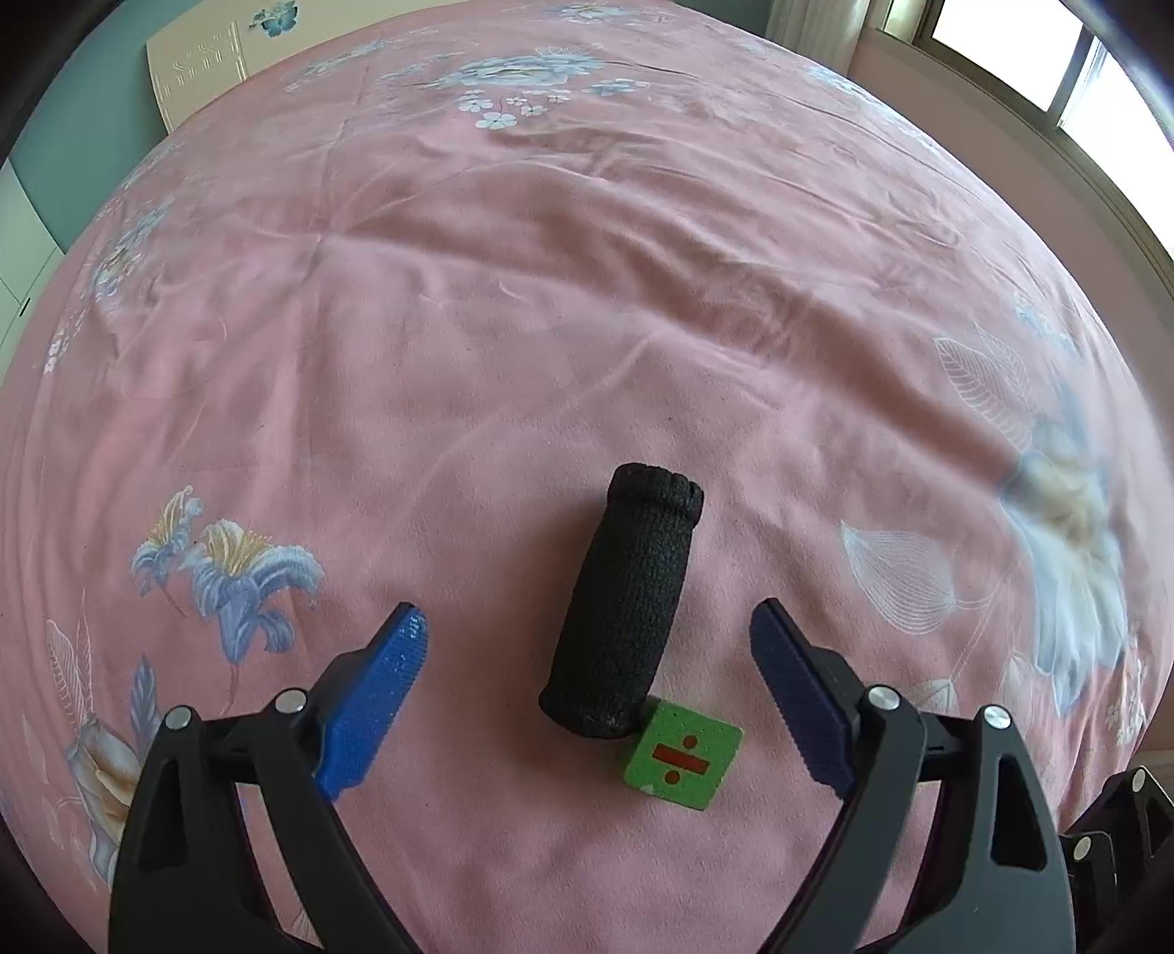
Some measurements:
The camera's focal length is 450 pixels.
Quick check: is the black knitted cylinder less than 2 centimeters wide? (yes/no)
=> No
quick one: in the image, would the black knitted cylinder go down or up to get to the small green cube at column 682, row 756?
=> Down
